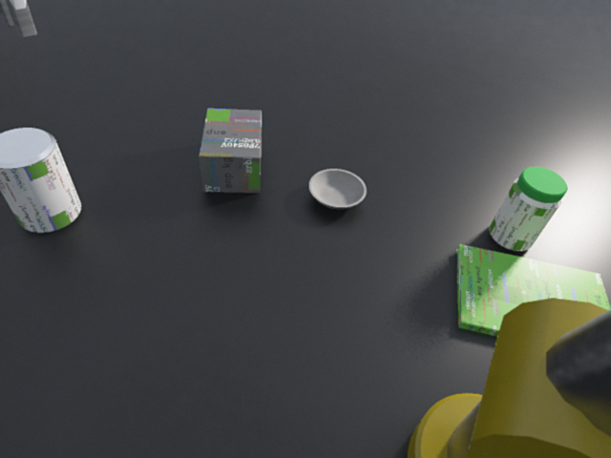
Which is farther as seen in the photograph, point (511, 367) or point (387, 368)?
point (387, 368)

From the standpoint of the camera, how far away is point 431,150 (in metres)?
0.743

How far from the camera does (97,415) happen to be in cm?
41.0

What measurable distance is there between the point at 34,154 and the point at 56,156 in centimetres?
2.5

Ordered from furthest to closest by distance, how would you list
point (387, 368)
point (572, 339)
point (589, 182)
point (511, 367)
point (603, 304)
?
point (589, 182), point (603, 304), point (387, 368), point (511, 367), point (572, 339)

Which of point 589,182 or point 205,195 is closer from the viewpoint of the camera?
point 205,195

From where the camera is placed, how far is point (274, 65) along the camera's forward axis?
90.3 centimetres

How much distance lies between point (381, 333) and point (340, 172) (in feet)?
0.851

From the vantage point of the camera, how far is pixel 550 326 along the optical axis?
0.282 meters

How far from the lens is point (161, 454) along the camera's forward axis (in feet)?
1.285

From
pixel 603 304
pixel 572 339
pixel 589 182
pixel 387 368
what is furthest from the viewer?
pixel 589 182

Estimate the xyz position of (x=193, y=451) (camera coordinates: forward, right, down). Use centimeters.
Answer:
(39.5, -10.0, 20.0)

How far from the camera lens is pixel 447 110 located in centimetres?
83.6

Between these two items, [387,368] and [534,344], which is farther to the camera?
[387,368]

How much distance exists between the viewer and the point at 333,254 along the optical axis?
56.8 centimetres

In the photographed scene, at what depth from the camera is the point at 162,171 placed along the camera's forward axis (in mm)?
652

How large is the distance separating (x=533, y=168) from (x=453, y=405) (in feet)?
1.039

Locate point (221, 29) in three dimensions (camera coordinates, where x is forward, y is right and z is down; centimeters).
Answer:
(100.1, -19.2, -45.3)

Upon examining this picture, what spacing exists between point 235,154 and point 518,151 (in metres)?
0.494

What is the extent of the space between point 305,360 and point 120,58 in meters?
0.724

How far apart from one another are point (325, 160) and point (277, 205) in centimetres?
13.0

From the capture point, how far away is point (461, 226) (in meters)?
0.622

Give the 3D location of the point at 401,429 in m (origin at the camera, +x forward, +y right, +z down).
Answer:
(0.423, 0.092, 0.193)
